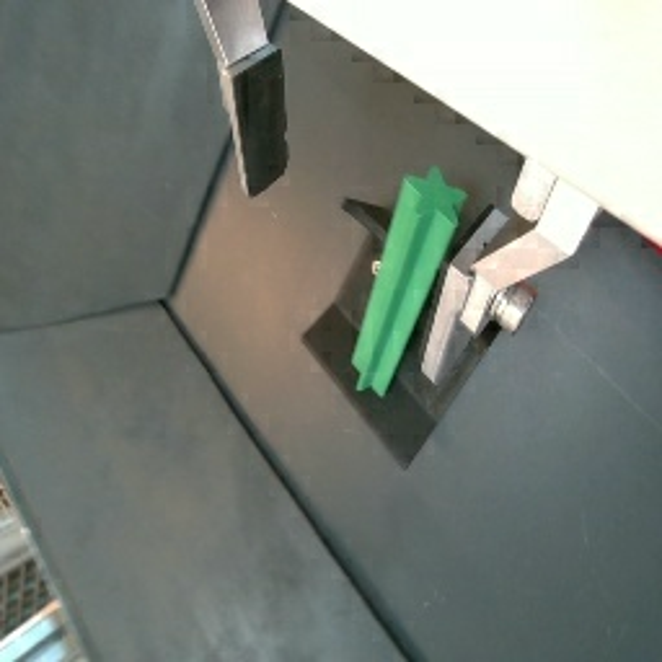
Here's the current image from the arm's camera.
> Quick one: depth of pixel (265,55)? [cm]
14
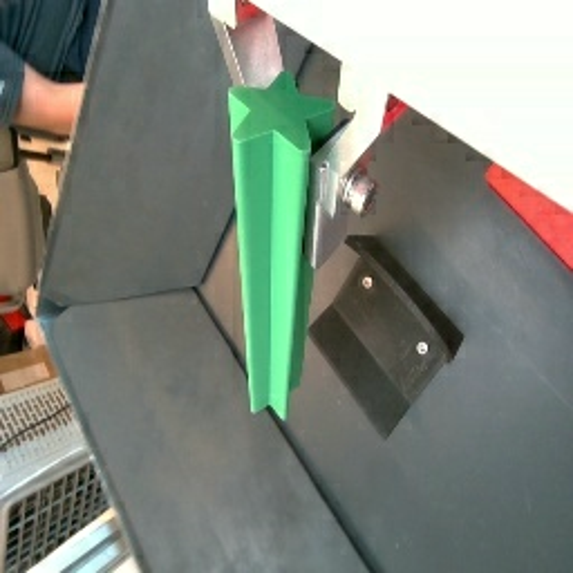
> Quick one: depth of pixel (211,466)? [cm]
45
